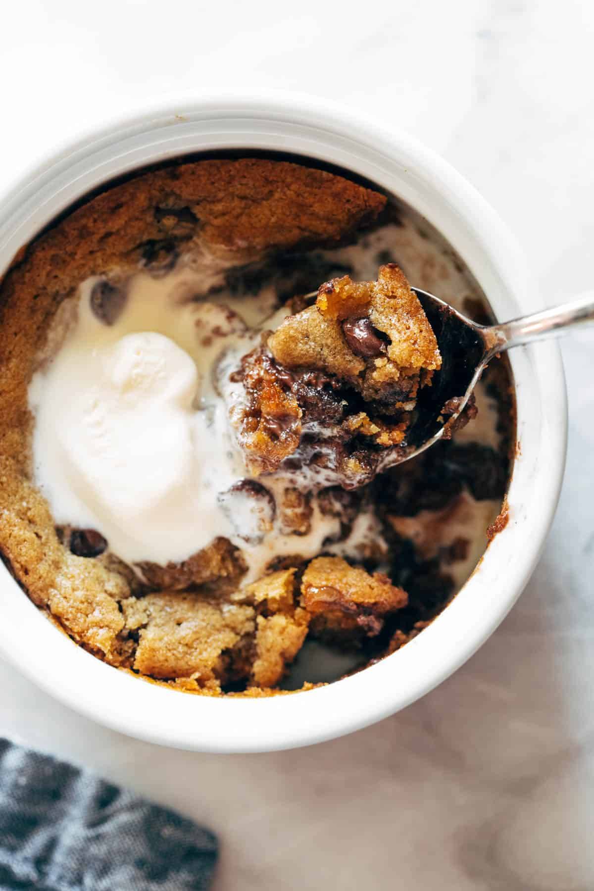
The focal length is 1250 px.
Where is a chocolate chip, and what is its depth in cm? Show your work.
Pixel: (248, 510)
Edges: (237, 482), (262, 539)
Apparent span = √((262 - 237)² + (539 - 482)²) = 62 px
Actual span ≈ 1.1 cm
Distance from the camera = focal length × actual span / apparent span = 1250 × 1.1 / 62 = 22.2 cm
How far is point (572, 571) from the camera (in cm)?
23.5
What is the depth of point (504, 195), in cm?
23.4
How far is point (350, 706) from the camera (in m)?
0.199
